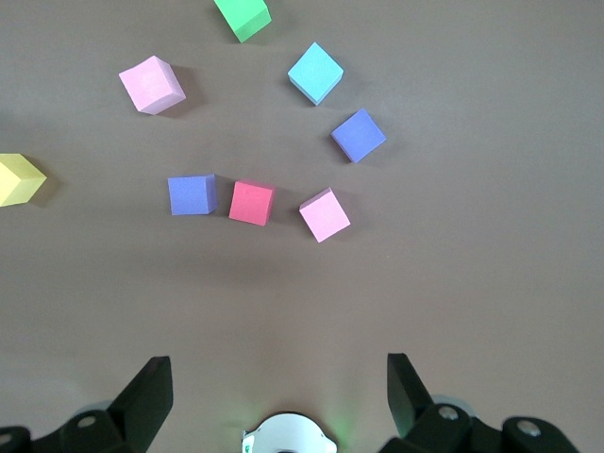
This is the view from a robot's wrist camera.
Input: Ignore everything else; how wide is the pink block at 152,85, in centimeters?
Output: Probably around 7.4cm.
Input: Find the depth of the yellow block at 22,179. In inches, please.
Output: About 23.1in.
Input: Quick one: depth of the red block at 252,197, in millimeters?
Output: Maybe 581mm.
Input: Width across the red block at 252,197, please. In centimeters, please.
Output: Approximately 6.2cm.
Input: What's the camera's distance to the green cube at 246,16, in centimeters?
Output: The depth is 52.6cm.
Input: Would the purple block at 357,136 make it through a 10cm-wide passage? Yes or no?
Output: yes
